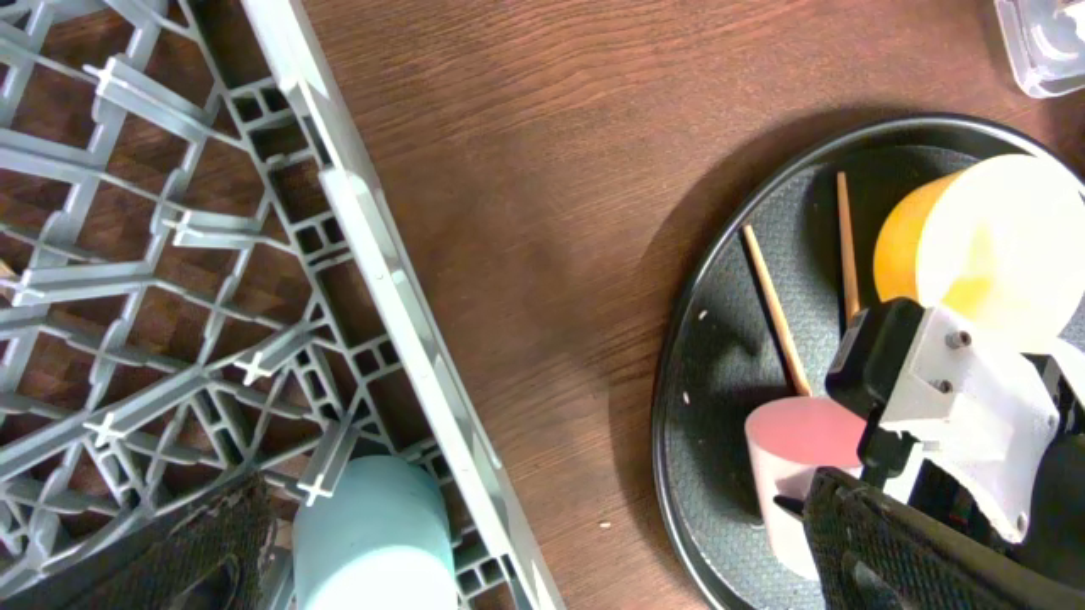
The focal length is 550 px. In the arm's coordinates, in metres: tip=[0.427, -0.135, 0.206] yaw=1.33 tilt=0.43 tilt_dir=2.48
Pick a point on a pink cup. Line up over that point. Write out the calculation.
Pink cup: pixel (804, 432)
Going straight down, the gripper lands at: (469, 341)
Gap right in the picture ≈ 0.173 m
Gap up in the picture ≈ -0.044 m
Picture right, in the arm's axes = (cos(yaw), sin(yaw)) = (cos(1.33), sin(1.33)) = (0.238, 0.971)
Picture up, in the arm's axes = (-sin(yaw), cos(yaw)) = (-0.971, 0.238)
Move = gap right · picture right + gap up · picture up = 0.173 · (0.238, 0.971) + (-0.044) · (-0.971, 0.238) = (0.084, 0.158) m
Target = tip + move = (0.427, -0.135) + (0.084, 0.158) = (0.511, 0.023) m
Length of the move = √(0.084² + 0.158²) = 0.179 m
Lined up before the move (within 0.02 m)? 0.179 ≥ 0.02, so no
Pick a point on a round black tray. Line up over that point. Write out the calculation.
Round black tray: pixel (721, 375)
Going straight down, the gripper lands at: (469, 341)
Gap right in the picture ≈ 0.152 m
Gap up in the picture ≈ -0.022 m
Picture right, in the arm's axes = (cos(yaw), sin(yaw)) = (cos(1.33), sin(1.33)) = (0.238, 0.971)
Picture up, in the arm's axes = (-sin(yaw), cos(yaw)) = (-0.971, 0.238)
Move = gap right · picture right + gap up · picture up = 0.152 · (0.238, 0.971) + (-0.022) · (-0.971, 0.238) = (0.058, 0.142) m
Target = tip + move = (0.427, -0.135) + (0.058, 0.142) = (0.485, 0.007) m
Length of the move = √(0.058² + 0.142²) = 0.153 m
Lined up before the move (within 0.02 m)? 0.153 ≥ 0.02, so no
